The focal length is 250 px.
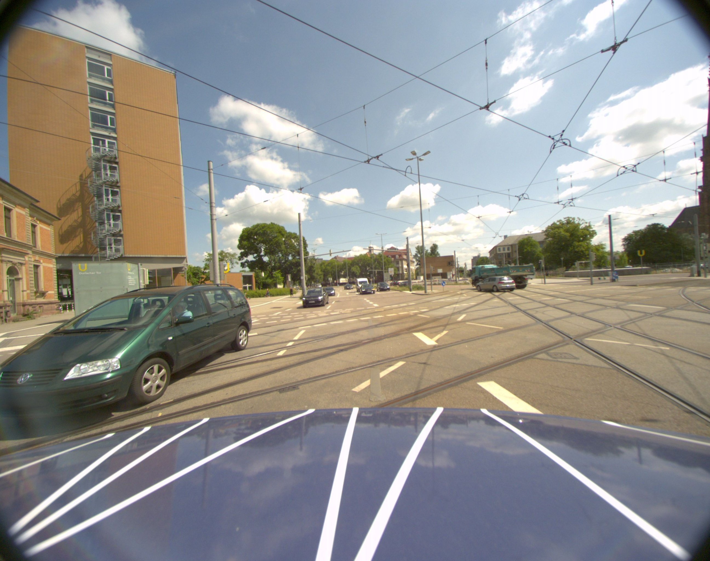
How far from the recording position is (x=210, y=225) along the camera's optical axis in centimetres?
1624

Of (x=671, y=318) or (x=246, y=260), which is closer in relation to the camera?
(x=671, y=318)

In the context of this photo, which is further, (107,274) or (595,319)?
(107,274)

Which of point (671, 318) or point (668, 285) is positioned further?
point (668, 285)

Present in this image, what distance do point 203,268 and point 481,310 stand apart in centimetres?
4532

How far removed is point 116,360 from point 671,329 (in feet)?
41.7

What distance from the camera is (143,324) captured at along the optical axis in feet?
17.0

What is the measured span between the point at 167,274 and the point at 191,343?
4884 centimetres

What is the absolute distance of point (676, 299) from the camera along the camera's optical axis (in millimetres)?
13777

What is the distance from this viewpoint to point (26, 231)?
21987 millimetres

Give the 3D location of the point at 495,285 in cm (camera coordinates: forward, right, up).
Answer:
(2282, 1275, -24)

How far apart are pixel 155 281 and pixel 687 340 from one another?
55.8 m

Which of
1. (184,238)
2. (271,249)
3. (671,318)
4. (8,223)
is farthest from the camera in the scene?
(271,249)

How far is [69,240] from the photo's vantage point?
34224 millimetres

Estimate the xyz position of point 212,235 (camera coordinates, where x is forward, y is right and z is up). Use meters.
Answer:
(16.42, -9.50, 3.16)

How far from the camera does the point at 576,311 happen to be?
1116 centimetres

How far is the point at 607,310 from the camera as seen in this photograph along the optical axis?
10938 mm

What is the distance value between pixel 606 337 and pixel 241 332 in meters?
9.50

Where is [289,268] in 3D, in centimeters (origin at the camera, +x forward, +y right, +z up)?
(6716, -1814, 401)

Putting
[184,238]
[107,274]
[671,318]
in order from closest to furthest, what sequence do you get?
[671,318]
[107,274]
[184,238]

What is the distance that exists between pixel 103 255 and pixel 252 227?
36.2 metres

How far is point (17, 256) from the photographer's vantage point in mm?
20498

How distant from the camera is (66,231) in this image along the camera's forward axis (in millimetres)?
34055
